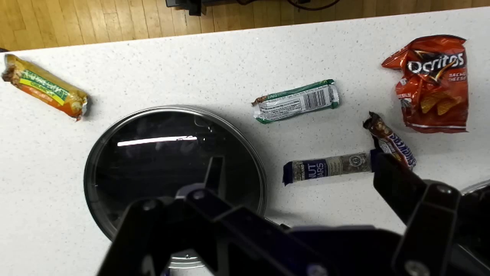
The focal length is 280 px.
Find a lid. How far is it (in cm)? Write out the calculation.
Position in the image: (152, 151)
Endpoints: (84, 182), (256, 153)
Size in the image = √((256 - 84)² + (182 - 153)²) = 174 px
True size ≈ 26.4 cm
Distance = focal length × true size / size in the image = 280 × 26.4 / 174 = 42.5 cm
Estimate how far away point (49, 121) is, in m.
0.456
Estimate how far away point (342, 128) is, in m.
0.464
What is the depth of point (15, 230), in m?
0.522
